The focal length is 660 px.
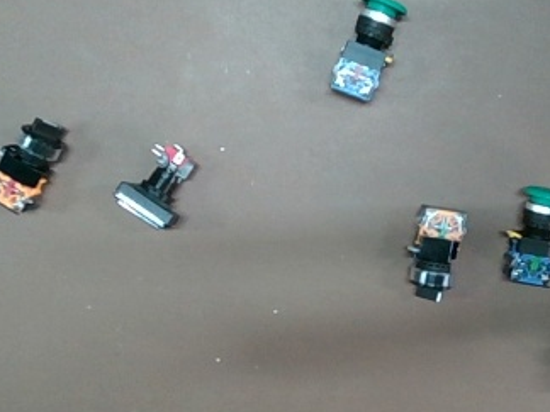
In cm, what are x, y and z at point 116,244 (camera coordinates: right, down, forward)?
(-13.6, 3.4, 57.0)

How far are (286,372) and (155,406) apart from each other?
12.3cm

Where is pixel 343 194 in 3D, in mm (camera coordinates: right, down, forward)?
(58, -9, 550)

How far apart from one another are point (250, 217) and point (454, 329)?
0.200m

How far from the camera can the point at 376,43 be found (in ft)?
1.690

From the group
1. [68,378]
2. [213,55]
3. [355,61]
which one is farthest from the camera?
[68,378]

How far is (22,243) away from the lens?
1.889 ft

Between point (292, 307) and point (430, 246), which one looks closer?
point (430, 246)

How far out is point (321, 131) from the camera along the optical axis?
546 mm

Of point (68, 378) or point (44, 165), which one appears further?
point (68, 378)

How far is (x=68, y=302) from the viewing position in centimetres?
57.9

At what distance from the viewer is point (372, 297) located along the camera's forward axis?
0.558 m

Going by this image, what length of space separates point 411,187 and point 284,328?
16.2cm

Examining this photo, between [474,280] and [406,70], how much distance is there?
184mm

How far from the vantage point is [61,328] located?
582mm

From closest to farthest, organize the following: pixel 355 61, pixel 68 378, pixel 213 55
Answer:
pixel 355 61, pixel 213 55, pixel 68 378

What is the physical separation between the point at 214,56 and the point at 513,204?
0.275 meters

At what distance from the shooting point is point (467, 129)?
53.7 centimetres

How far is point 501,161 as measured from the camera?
53.7 cm

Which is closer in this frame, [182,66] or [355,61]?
[355,61]

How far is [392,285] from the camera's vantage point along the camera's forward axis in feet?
1.821

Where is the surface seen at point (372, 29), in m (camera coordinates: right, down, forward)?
(0.075, -0.134, 0.509)

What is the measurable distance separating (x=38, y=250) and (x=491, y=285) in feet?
1.283
